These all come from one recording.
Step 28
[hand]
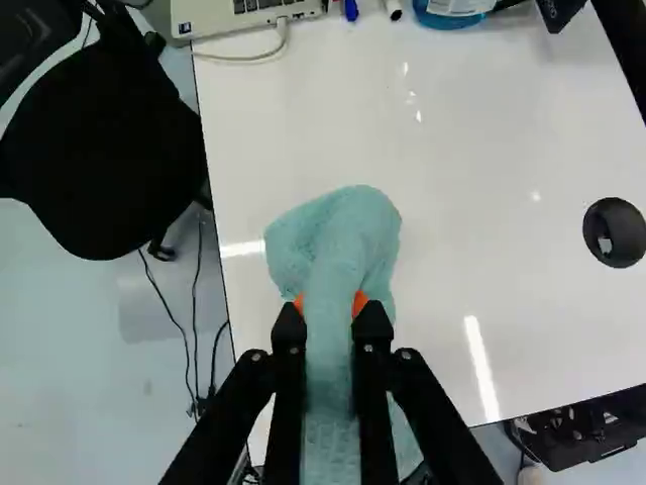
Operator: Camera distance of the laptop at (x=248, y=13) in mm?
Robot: Depth: 338mm.
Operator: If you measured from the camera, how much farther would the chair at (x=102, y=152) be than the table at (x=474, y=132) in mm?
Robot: It's 249mm deeper.
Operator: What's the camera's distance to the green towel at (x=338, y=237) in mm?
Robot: 143mm from the camera.
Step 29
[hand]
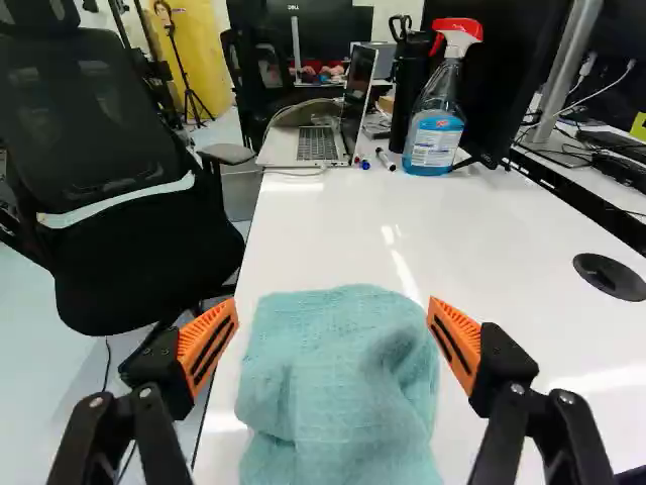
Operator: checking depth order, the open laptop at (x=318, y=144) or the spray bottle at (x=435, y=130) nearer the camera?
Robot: The spray bottle is the nearer one.
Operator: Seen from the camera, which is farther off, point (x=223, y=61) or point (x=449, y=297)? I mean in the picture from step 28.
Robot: Point (x=223, y=61), I'd say.
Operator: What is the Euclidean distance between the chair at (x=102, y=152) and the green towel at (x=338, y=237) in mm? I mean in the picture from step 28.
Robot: Just about 734mm.
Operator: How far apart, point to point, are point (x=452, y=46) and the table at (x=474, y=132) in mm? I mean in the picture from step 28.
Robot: 134mm
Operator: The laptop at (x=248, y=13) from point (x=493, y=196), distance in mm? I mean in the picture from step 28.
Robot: I'd say 425mm.
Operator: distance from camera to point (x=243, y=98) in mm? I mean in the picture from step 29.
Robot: Depth: 1127mm.
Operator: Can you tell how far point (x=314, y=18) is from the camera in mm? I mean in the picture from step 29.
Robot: Maybe 1200mm.
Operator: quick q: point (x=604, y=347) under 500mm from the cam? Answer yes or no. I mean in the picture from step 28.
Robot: Yes
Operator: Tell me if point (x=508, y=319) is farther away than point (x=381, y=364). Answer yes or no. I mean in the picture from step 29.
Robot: Yes
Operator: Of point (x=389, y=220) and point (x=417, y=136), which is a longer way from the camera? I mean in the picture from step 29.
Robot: My answer is point (x=417, y=136).
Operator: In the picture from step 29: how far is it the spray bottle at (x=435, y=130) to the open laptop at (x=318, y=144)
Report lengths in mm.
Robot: Around 307mm, point to point.
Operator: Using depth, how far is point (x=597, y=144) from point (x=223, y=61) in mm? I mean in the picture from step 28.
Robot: Approximately 529mm.
